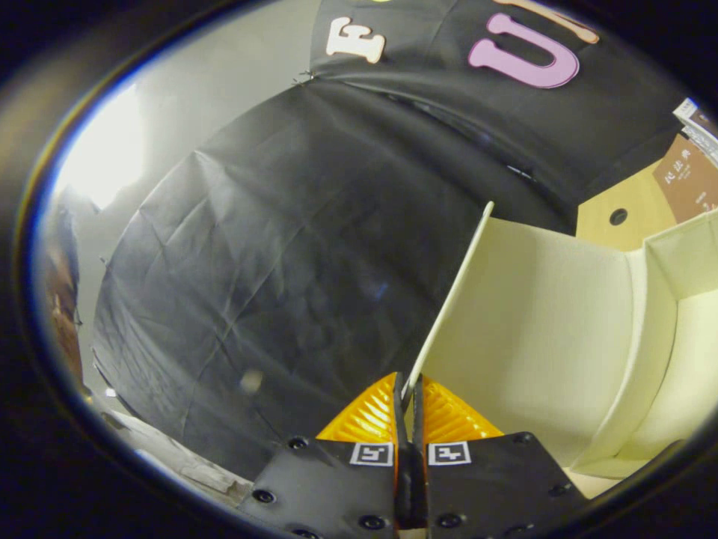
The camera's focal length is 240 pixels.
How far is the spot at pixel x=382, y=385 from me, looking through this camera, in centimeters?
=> 12 centimeters
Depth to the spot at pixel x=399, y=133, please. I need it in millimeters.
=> 678 millimeters
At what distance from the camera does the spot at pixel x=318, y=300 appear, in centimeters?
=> 58 centimeters
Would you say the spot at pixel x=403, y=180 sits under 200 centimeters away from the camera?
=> Yes
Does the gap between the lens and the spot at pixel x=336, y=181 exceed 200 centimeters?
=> No
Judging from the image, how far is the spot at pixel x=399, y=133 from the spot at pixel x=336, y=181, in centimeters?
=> 29 centimeters
